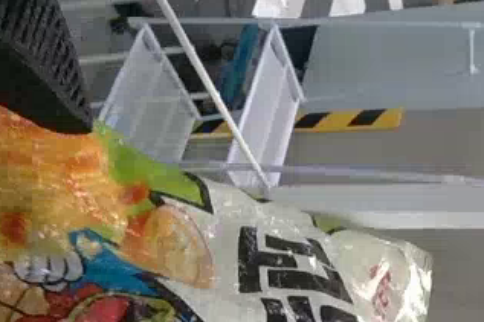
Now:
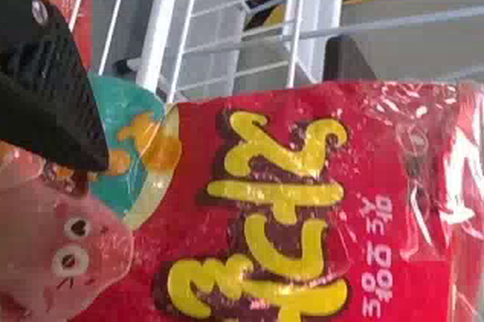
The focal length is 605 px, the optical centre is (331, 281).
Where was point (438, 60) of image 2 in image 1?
hidden
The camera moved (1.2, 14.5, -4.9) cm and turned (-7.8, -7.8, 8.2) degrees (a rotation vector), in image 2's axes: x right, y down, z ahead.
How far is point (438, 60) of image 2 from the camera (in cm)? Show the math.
Match in image 1: hidden, so can't triangulate
Depth by eye ≈ 160.5 cm
